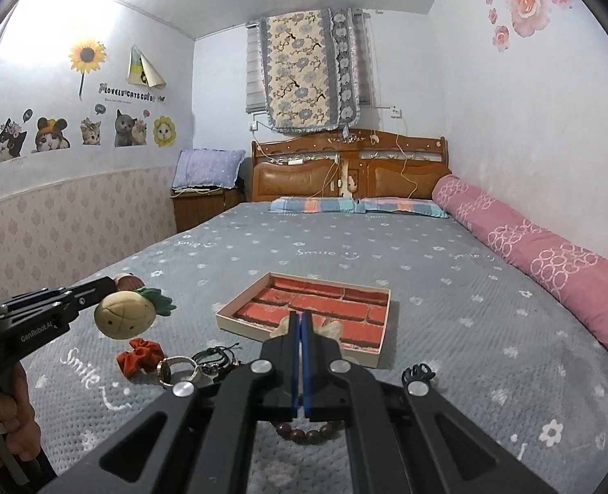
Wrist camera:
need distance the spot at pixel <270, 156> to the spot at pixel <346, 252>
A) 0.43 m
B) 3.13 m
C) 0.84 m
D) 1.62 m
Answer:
D)
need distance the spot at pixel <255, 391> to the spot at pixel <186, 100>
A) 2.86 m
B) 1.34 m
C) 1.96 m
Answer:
A)
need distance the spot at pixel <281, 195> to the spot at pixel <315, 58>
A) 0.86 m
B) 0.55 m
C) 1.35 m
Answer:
C)
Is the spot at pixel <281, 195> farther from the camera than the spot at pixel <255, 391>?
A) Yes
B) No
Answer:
A)
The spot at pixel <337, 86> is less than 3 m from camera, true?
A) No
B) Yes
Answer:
B)
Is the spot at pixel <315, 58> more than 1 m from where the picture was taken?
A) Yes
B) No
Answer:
A)
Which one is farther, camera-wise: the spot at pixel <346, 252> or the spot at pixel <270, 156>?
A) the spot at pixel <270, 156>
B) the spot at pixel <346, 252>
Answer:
A)
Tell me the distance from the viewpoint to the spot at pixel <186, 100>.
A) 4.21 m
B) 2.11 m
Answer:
B)
